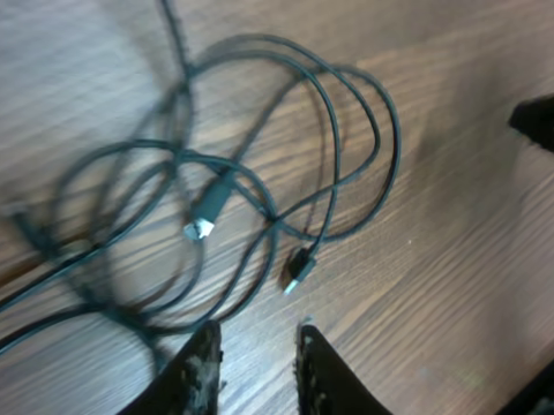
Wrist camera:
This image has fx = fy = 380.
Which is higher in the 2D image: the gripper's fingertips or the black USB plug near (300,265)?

The black USB plug near (300,265).

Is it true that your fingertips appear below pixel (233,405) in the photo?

No.

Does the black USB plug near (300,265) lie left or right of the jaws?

Right.

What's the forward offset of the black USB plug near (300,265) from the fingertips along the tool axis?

13.3cm.

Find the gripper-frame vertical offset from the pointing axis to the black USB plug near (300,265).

Down 6.9cm.

